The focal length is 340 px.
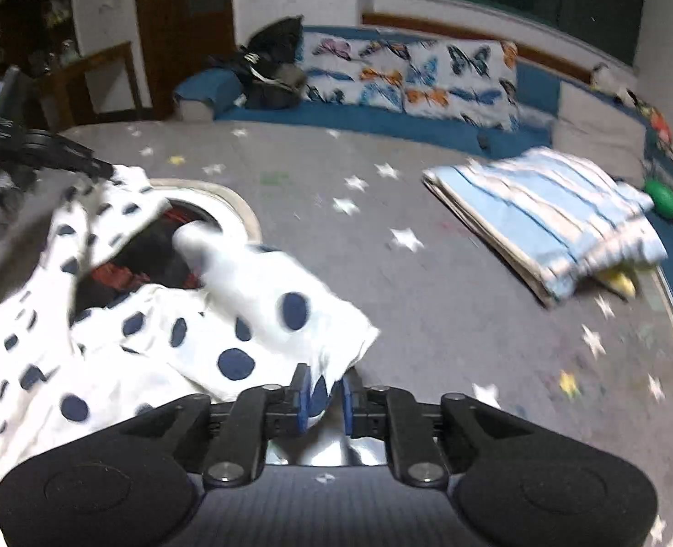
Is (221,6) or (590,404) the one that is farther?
(221,6)

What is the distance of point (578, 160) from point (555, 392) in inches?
11.67

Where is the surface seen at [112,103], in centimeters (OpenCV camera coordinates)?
(-196.1, -155.0, 227.2)

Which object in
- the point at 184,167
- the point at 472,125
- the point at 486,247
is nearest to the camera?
the point at 486,247

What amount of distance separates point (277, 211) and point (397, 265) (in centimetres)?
12.9

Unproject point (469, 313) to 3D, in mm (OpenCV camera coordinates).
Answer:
(103, 29, 247)

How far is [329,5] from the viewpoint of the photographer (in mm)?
1528

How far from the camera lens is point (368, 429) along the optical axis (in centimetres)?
8.9

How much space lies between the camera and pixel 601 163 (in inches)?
50.29

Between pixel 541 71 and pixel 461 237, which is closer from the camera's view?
pixel 461 237

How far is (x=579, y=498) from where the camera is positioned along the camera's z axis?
3.8 centimetres

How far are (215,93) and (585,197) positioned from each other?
1.414 m

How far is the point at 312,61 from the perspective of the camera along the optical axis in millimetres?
1550

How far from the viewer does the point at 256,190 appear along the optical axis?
1.162ft

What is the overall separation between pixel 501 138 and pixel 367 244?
4.690ft

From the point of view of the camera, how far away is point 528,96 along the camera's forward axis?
1.413 meters

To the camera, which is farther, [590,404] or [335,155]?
[335,155]

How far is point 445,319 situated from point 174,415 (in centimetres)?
21.0

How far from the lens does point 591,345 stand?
0.226m

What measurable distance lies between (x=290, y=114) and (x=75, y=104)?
2.464 metres

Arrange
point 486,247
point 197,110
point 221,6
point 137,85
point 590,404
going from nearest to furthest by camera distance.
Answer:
1. point 590,404
2. point 486,247
3. point 197,110
4. point 221,6
5. point 137,85

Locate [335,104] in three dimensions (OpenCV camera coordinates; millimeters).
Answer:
(0, -806, 1483)

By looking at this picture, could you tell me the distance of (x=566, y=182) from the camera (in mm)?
293
